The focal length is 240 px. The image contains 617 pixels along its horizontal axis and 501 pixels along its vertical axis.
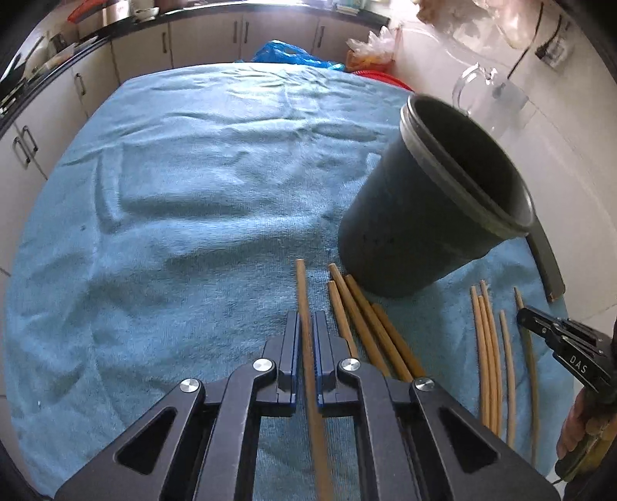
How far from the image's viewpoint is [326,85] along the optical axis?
10.88 inches

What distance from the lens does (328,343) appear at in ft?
0.293

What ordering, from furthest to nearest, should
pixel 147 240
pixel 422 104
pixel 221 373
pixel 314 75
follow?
pixel 314 75 → pixel 147 240 → pixel 221 373 → pixel 422 104

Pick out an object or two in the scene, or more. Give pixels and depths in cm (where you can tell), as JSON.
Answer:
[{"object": "glass mug", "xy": [490, 100]}, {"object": "blue bag", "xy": [289, 53], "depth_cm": 51.9}, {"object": "blue towel", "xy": [185, 215], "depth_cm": 14.8}, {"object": "black phone", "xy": [545, 262]}, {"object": "dark perforated utensil holder", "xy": [424, 223], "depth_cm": 8.6}]

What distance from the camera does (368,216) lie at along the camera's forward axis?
0.377 ft

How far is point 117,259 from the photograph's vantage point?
12.3 cm

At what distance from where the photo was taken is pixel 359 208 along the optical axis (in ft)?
0.408

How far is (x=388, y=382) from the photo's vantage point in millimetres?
66

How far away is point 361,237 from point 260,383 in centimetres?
8.9

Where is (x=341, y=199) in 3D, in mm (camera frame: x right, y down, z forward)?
(27, -45, 178)

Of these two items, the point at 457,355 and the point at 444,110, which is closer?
the point at 444,110

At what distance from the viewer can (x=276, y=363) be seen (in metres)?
0.076

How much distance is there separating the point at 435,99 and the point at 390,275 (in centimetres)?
9.9

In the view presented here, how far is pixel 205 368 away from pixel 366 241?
111 mm

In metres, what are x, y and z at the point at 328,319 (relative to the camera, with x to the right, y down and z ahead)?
(0.013, 0.037, 0.135)

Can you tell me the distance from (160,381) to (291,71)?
402 millimetres

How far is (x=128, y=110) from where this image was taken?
7.67 inches

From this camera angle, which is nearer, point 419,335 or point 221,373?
point 221,373
